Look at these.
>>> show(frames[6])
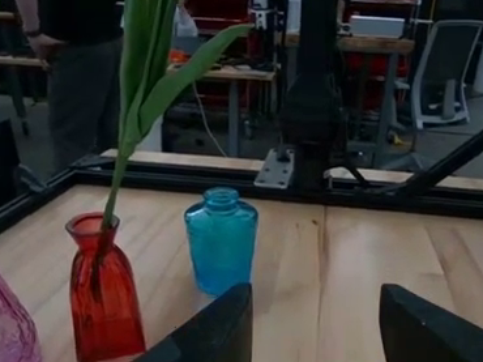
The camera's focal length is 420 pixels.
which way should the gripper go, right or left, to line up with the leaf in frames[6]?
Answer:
left
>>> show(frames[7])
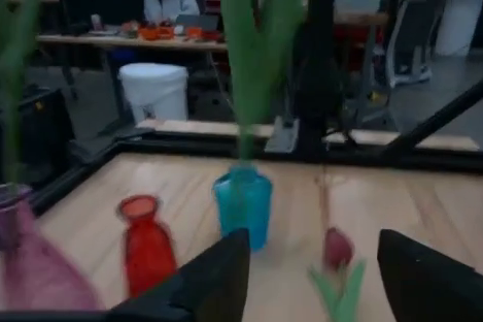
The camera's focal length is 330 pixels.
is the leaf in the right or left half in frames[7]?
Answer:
right
